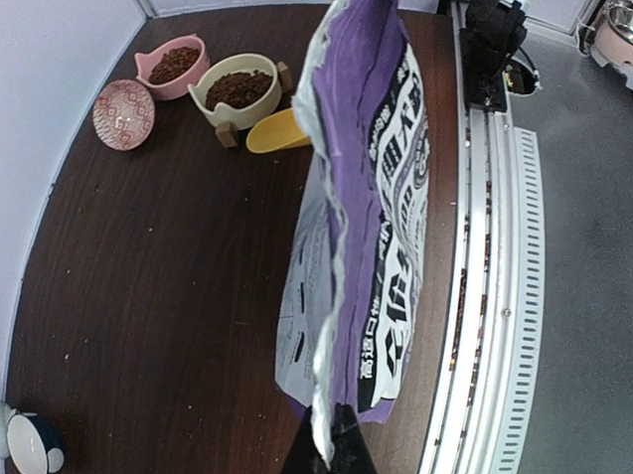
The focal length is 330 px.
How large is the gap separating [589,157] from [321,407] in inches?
22.39

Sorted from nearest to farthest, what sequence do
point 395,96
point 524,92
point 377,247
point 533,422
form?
point 377,247 → point 395,96 → point 533,422 → point 524,92

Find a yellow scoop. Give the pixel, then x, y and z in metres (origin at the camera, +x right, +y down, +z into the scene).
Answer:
(278, 130), at (-0.048, -0.136, 0.411)

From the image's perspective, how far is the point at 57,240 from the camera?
469 millimetres

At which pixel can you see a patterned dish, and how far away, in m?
[122, 113], 0.493 m

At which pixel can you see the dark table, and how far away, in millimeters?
[147, 297], 414 millimeters

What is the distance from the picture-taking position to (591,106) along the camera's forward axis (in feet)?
1.401

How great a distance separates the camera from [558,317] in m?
0.339

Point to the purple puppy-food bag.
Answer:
(373,198)

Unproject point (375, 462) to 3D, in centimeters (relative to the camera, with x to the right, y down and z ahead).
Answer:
(6.6, 25.9, 32.1)

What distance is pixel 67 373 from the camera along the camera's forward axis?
1.290 ft

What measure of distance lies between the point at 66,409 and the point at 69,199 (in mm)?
362

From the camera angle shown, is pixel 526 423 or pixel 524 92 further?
pixel 524 92

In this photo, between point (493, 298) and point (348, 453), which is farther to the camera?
point (493, 298)

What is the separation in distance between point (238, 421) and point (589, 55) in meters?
0.900

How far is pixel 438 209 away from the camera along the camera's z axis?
15.96 inches

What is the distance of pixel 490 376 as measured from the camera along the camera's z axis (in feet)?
1.094

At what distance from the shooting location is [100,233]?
0.459 metres

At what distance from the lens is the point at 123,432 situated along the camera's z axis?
0.358m

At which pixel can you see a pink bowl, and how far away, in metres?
[173,68], 0.497 metres

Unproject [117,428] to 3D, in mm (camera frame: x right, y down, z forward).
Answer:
(-283, 266, 361)

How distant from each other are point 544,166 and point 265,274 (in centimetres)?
42.2

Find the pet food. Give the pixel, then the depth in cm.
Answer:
(237,88), 44.7 cm
